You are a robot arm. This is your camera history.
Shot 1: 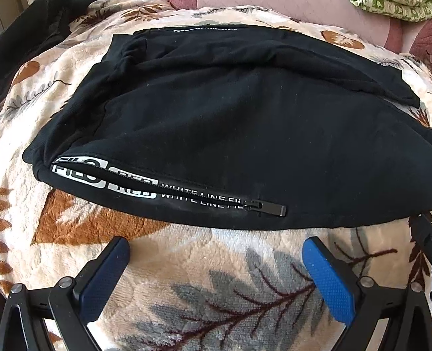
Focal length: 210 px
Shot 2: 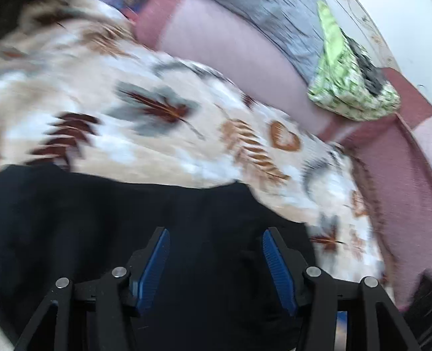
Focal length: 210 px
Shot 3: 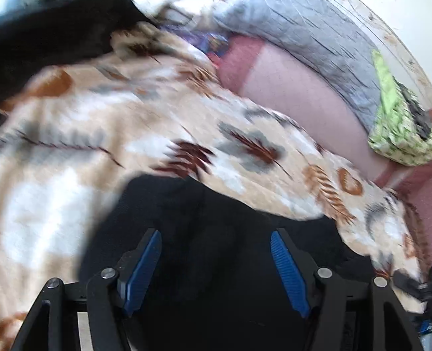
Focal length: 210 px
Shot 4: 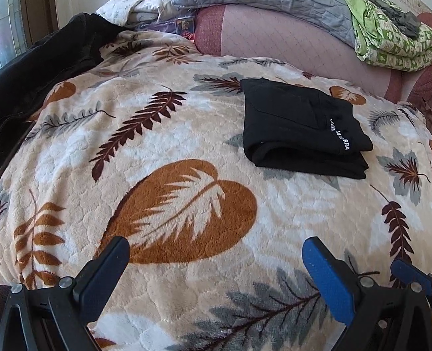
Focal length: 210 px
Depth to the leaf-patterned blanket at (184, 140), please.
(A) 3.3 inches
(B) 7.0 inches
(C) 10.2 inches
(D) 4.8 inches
(C)
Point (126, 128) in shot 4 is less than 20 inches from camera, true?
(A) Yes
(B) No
(A)
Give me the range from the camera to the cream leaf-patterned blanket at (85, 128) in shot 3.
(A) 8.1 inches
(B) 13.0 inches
(A)
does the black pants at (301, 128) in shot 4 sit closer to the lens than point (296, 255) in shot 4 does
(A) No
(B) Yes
(A)
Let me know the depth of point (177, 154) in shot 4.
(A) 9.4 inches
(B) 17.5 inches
(A)
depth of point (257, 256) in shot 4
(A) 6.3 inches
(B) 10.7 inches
(A)
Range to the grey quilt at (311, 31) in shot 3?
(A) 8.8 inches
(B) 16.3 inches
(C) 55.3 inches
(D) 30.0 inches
(B)
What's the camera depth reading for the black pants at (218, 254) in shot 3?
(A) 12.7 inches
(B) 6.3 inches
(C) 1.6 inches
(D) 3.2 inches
(B)
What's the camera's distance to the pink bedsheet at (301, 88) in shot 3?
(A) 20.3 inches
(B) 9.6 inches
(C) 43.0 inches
(A)
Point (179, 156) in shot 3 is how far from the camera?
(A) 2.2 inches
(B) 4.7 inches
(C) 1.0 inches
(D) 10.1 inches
(D)
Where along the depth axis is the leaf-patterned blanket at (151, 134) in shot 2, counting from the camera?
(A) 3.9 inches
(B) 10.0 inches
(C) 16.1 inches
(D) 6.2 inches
(B)
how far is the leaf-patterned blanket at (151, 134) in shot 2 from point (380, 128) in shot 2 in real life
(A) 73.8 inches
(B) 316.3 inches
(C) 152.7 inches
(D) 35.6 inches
(D)
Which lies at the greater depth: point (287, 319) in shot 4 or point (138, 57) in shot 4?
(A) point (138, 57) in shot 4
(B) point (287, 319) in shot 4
(A)
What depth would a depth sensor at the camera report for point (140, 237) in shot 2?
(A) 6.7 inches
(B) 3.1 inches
(A)
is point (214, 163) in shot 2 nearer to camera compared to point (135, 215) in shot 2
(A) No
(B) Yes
(A)
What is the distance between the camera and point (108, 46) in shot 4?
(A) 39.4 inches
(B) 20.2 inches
(B)
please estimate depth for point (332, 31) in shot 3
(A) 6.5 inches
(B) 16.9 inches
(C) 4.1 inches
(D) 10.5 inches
(B)
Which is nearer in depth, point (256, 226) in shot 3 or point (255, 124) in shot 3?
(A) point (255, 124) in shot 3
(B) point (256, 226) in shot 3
(B)
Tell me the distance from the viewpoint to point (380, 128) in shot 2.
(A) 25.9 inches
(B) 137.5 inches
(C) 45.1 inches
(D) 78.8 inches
(A)
